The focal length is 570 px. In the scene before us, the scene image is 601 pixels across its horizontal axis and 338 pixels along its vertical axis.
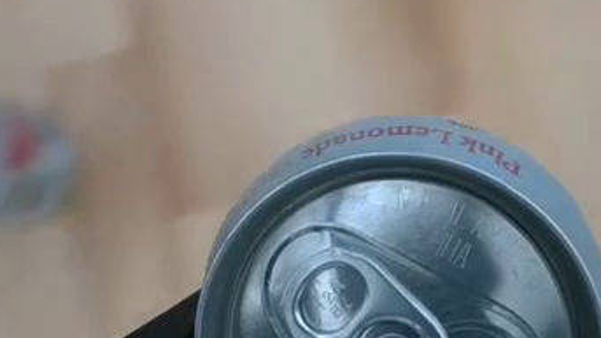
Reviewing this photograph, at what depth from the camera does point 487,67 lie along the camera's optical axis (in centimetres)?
24.6

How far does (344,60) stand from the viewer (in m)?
0.254

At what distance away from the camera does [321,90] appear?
25.5cm

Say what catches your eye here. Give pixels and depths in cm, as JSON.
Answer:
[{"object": "silver canned beverage", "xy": [403, 312], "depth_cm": 7.7}]

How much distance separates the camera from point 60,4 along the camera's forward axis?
27.4 cm

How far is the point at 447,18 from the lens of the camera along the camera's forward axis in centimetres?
25.0

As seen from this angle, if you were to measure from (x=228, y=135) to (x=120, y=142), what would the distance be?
5.0 centimetres

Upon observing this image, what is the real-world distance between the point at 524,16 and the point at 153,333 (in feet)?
0.719

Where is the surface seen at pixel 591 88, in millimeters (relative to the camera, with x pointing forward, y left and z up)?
(239, -125, 35)

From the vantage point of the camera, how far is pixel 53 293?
0.265m

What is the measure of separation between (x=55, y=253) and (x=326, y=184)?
0.728ft

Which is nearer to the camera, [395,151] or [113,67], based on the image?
[395,151]

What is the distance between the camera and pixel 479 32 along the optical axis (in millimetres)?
247

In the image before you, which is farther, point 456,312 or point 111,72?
point 111,72

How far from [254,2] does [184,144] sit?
0.230ft

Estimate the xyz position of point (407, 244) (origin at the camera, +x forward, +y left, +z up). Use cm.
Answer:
(7.8, -1.5, -1.0)

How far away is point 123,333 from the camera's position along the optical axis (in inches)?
10.19
